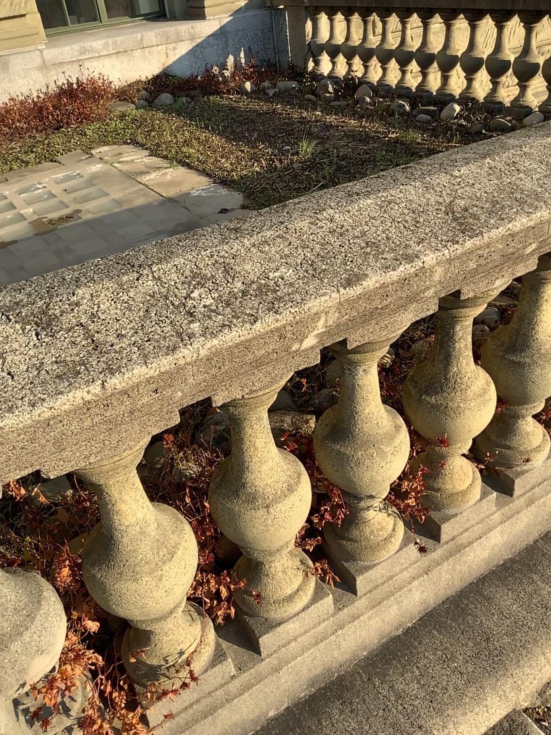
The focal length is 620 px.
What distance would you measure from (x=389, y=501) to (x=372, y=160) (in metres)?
2.96

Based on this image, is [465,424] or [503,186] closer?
[503,186]

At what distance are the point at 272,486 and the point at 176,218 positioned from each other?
2.56 metres

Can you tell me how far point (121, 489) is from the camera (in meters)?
1.01

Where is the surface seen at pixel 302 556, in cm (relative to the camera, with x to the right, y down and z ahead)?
(6, 42, 137)

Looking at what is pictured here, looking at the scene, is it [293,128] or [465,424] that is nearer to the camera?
[465,424]

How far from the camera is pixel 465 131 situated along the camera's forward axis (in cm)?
447

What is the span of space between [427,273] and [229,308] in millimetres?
328

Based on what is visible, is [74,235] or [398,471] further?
[74,235]

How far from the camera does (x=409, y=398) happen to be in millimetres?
1417

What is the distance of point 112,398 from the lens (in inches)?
29.3

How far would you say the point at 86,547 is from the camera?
1129mm

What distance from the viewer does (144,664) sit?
1.23 m

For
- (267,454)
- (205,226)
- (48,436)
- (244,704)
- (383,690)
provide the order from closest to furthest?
(48,436) → (205,226) → (267,454) → (244,704) → (383,690)

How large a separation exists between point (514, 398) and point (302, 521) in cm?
64

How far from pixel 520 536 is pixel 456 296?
0.79 meters

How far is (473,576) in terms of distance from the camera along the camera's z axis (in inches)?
64.2

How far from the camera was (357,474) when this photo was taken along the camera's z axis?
4.18ft

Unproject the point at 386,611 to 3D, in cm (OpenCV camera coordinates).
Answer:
(26, 58, 147)

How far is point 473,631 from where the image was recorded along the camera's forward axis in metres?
1.54

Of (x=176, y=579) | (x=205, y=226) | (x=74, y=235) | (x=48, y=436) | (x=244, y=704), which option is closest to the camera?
(x=48, y=436)

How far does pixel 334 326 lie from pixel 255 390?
174mm

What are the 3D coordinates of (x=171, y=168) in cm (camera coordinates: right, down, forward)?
(-71, -136, 421)
